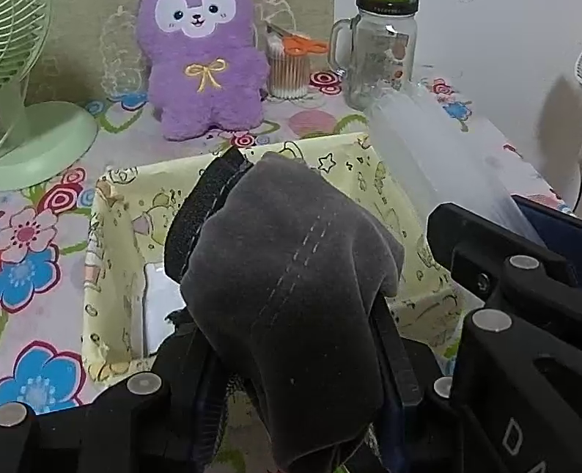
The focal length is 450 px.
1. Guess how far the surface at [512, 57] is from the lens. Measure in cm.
roughly 66.0 centimetres
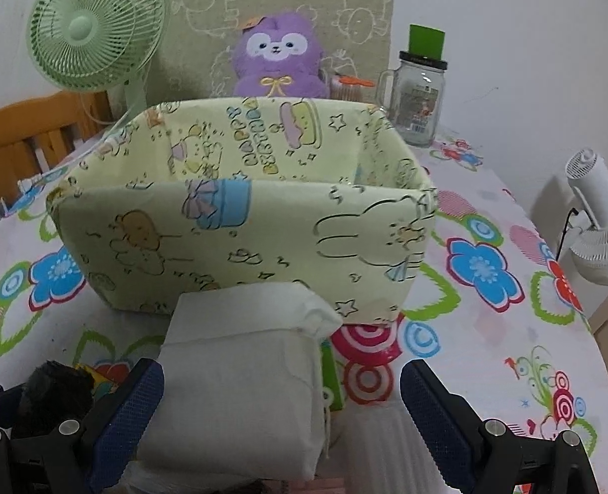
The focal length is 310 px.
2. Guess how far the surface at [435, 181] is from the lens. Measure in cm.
roughly 34.5 centimetres
